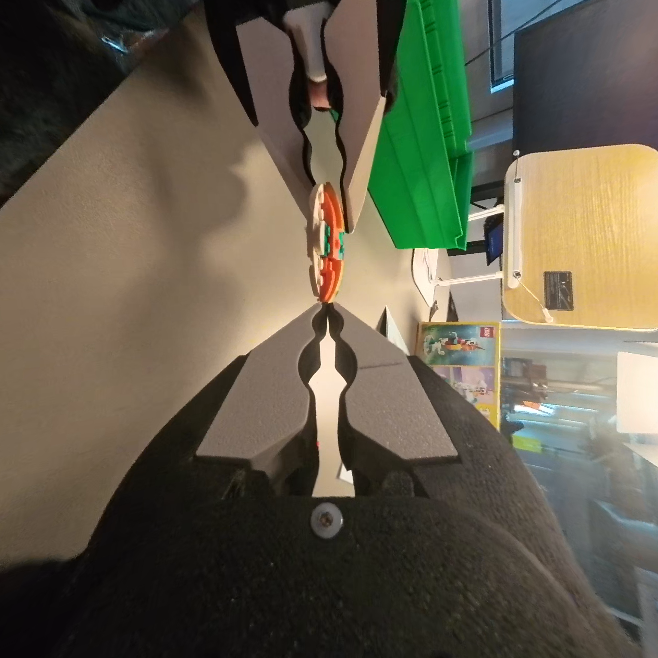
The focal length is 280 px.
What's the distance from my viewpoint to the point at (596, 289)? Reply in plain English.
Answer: I'd estimate 45.4 cm.
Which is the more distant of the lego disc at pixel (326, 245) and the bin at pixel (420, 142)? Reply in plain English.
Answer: The farther one is the bin.
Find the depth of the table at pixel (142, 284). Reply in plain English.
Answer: Looks like 14.5 cm.
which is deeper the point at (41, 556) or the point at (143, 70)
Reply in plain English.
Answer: I think the point at (143, 70).
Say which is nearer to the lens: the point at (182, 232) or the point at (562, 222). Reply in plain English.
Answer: The point at (182, 232) is in front.
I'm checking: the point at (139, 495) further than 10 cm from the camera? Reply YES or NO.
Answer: NO.
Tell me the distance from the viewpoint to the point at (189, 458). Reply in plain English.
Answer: That's 6.5 cm.
